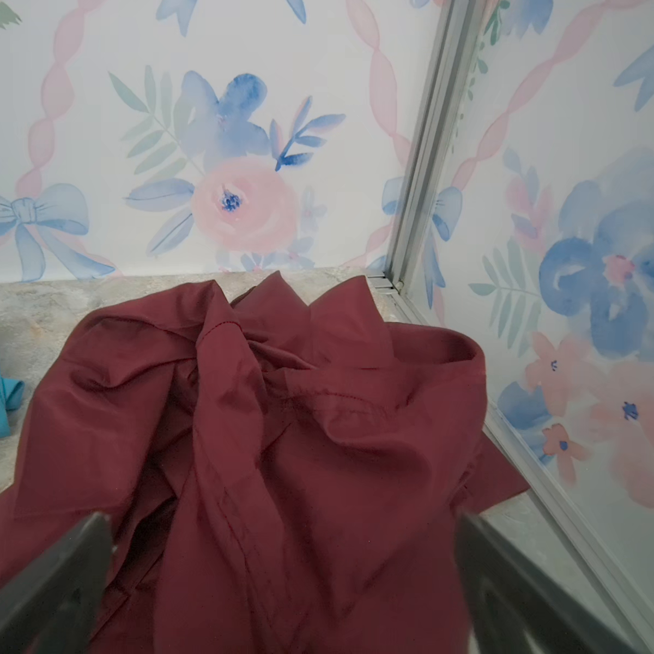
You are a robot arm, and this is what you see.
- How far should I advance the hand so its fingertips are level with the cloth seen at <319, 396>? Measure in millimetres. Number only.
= 108
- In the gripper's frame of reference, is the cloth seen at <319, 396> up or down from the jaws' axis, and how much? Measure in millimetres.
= down: 40
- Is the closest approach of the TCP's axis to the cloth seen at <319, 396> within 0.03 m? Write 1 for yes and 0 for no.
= 0
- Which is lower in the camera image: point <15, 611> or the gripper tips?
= point <15, 611>
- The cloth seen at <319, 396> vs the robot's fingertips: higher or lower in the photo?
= higher
